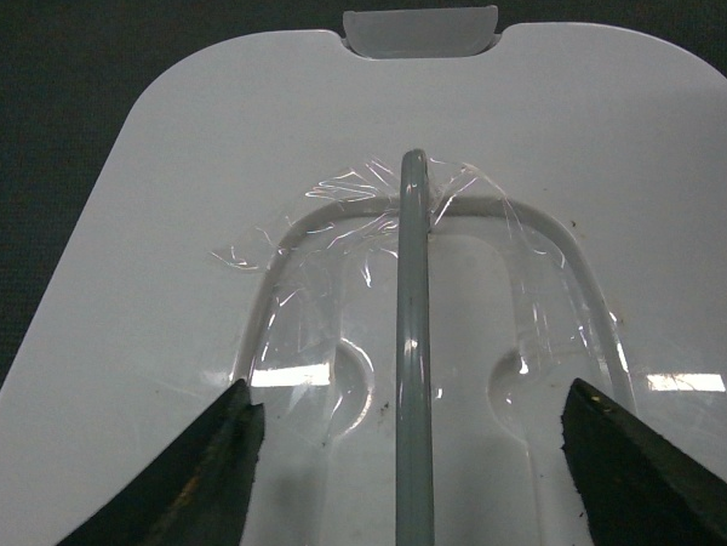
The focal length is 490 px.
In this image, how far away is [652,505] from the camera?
0.070 metres

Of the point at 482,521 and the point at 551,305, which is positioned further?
the point at 551,305

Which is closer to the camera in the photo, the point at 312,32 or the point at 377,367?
the point at 377,367

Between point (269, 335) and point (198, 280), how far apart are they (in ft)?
0.097

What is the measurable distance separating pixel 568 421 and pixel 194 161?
148 millimetres

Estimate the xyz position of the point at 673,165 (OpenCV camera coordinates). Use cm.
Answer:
(10.3, -3.6, 16.2)

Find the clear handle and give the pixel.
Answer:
(414, 351)

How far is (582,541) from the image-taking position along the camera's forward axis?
103mm

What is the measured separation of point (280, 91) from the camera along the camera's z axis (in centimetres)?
19.8

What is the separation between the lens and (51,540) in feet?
0.362

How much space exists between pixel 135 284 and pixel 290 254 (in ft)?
0.156

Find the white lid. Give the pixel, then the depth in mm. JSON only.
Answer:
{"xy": [153, 266], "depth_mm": 151}

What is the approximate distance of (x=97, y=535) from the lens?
0.197 feet

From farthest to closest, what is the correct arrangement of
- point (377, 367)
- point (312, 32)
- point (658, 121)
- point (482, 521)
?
point (312, 32)
point (658, 121)
point (377, 367)
point (482, 521)

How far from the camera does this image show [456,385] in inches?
4.90

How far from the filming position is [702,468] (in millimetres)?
71

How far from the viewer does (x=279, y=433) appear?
0.395ft

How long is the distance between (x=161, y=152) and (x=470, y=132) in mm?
113

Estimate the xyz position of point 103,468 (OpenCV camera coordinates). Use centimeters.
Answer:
(-6.4, 4.8, 11.8)
